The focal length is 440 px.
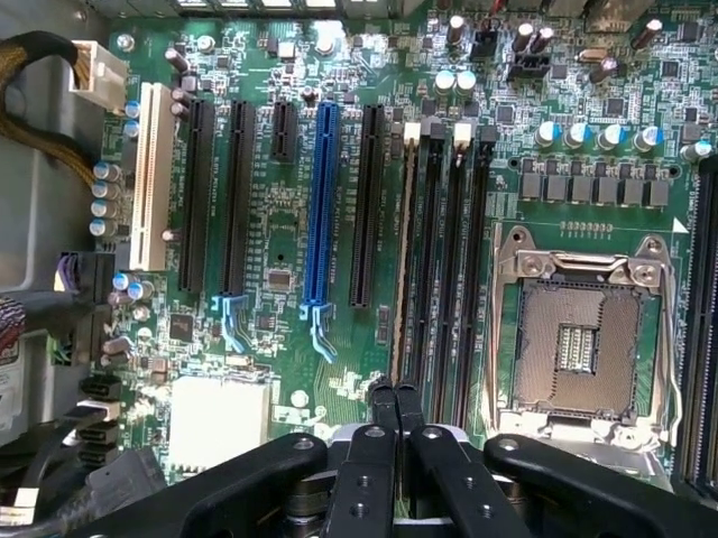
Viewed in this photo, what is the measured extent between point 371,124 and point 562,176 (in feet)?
0.278

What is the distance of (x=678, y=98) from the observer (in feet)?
0.611

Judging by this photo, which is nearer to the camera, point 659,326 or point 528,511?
point 528,511

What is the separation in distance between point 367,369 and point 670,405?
0.428 feet

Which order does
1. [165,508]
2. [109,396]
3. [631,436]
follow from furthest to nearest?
[109,396] → [631,436] → [165,508]

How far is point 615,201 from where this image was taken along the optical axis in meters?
0.184

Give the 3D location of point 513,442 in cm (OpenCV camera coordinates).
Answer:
(3.7, 4.0, 10.5)

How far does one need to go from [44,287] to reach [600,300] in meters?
0.247

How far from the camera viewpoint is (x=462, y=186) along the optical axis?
0.194 metres

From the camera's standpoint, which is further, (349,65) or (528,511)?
(349,65)

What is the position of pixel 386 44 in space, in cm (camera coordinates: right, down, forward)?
(1.3, -10.6, 20.1)

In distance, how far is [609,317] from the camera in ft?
0.619

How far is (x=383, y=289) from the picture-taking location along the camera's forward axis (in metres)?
0.202

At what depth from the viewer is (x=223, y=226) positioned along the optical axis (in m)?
0.209

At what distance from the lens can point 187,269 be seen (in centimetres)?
20.6

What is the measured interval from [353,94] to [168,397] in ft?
0.560

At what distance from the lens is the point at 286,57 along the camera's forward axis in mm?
206

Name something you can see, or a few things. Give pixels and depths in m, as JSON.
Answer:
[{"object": "processor socket", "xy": [582, 336], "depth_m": 0.191}, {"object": "ram", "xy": [404, 253], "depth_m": 0.198}]
